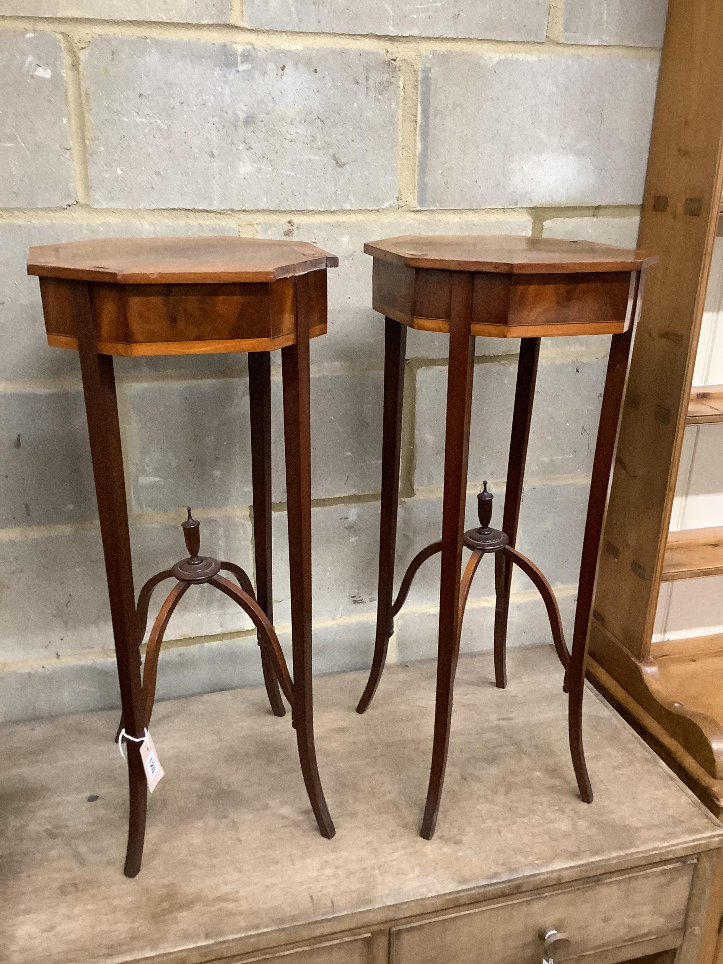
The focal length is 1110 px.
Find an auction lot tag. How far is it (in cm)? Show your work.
Position in the image: (150, 763)
Opposite edges: (146, 731), (152, 791)
Span in the image = √((152 − 146)² + (791 − 731)²) = 60 px
True span ≈ 7.1 cm
Depth = focal length × true span ÷ span in the image = 1110 × 7.1 ÷ 60 = 131.3 cm
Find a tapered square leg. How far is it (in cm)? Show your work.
Position in the image: (115, 556)
Opposite edges: (81, 281), (139, 869)
Span in the image = √((139 − 81)² + (869 − 281)²) = 591 px
True span ≈ 64.1 cm
Depth = focal length × true span ÷ span in the image = 1110 × 64.1 ÷ 591 = 120.4 cm
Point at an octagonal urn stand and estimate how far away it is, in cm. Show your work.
Position in the image: (197, 324)
Opposite edges: (139, 869), (177, 242)
Span in the image = √((177 − 139)² + (869 − 242)²) = 628 px
True span ≈ 66.8 cm
Depth = focal length × true span ÷ span in the image = 1110 × 66.8 ÷ 628 = 118.1 cm
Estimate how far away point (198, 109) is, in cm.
140.0
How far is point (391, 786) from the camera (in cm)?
143.9
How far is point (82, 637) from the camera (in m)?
1.595
